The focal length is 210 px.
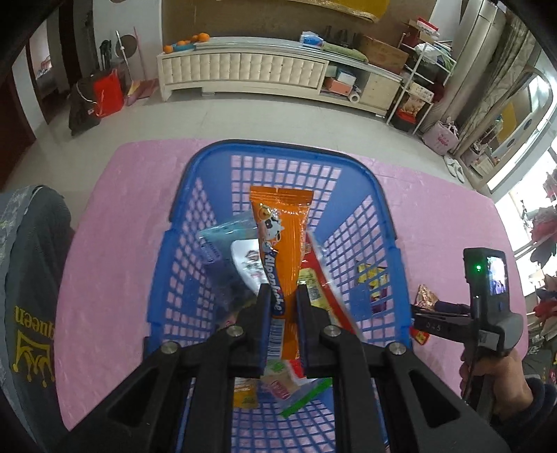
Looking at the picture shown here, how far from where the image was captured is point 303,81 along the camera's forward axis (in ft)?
3.856

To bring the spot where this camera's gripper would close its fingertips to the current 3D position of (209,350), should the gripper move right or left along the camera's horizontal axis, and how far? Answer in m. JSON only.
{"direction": "left", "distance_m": 0.025}

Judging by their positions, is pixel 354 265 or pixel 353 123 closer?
pixel 354 265

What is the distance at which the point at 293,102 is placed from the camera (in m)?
1.290

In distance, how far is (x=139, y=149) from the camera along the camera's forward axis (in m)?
0.334

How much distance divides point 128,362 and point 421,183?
0.626 meters

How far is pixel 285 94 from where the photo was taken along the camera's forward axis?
1.260 meters

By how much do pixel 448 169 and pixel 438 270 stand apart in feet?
5.304

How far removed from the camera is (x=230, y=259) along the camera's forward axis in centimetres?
19.6

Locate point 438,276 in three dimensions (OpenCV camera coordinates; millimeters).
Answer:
(278, 77, 299)

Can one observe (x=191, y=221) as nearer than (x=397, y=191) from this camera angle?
Yes

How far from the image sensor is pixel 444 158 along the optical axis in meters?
1.375

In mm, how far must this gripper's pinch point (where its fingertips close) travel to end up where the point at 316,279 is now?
71

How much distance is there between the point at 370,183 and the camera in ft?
0.630

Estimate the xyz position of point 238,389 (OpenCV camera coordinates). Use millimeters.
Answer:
(-43, 155, 168)

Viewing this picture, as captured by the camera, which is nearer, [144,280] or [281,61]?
[144,280]

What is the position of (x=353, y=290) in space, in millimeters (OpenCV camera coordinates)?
(71, 57, 201)

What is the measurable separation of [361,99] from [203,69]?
3.733 feet

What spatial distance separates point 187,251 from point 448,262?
0.430 metres

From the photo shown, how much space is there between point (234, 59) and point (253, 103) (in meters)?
0.345

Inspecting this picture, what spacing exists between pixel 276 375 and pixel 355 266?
0.131 m

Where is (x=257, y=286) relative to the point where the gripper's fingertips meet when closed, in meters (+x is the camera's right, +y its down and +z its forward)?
(-0.020, 0.010, 0.046)

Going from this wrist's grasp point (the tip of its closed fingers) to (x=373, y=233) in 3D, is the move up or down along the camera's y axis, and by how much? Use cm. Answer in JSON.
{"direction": "up", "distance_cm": 3.4}

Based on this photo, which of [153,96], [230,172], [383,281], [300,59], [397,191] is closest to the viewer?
[383,281]

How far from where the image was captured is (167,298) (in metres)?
0.121

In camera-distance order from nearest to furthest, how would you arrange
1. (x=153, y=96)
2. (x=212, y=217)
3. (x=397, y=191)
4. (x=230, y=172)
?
(x=230, y=172) < (x=212, y=217) < (x=397, y=191) < (x=153, y=96)

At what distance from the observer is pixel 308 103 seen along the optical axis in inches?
51.99
